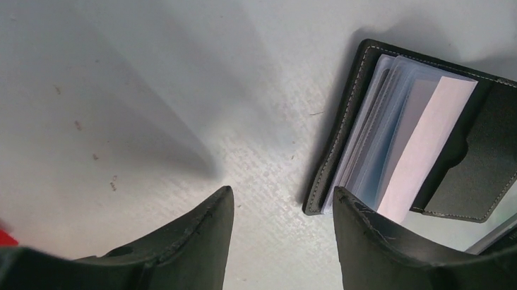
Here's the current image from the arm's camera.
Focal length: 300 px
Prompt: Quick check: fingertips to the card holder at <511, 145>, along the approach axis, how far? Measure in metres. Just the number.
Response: 0.051

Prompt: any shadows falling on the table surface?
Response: Yes, there are soft dark shadows across the pale surface.

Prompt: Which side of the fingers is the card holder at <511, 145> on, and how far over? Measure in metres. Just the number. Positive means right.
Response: 0.152

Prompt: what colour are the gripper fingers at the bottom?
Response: The gripper fingers are black.

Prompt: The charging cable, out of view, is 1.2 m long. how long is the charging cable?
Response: The charging cable is 1.2 m long.

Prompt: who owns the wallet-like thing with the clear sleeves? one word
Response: Unknown

